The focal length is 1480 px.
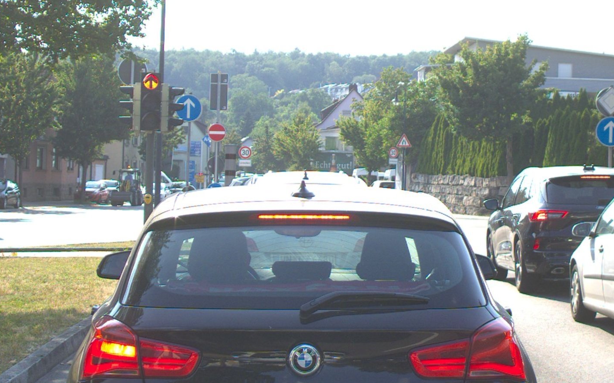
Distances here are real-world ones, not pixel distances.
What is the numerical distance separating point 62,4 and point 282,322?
1159 cm

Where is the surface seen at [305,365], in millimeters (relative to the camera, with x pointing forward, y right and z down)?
(4867, -5, 569)

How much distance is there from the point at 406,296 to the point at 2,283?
14.0m

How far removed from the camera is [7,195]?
7163cm

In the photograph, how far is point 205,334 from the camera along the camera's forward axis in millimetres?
4968

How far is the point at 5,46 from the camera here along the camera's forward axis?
16.2m

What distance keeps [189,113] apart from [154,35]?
50.6 ft

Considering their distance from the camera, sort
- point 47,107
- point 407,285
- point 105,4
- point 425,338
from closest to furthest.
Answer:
point 425,338 → point 407,285 → point 105,4 → point 47,107

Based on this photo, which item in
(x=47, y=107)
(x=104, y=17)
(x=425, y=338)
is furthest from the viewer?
(x=47, y=107)

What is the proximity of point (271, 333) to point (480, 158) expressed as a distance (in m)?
67.3

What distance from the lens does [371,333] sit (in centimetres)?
496

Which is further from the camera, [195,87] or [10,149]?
[10,149]

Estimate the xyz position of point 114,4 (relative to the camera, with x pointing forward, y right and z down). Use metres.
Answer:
(16.54, -2.14, -2.08)

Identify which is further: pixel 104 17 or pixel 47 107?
pixel 47 107

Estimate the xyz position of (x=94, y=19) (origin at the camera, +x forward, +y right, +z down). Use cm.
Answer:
(1709, -245, -198)

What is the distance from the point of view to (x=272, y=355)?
4.90 m

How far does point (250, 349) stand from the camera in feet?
16.0

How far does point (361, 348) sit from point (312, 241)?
53 cm

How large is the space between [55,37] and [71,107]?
59909 millimetres

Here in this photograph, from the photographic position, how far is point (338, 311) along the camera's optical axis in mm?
4962

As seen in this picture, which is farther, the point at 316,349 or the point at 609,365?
the point at 609,365

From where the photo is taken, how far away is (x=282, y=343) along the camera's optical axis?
4888mm

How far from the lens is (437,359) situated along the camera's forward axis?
16.0 ft
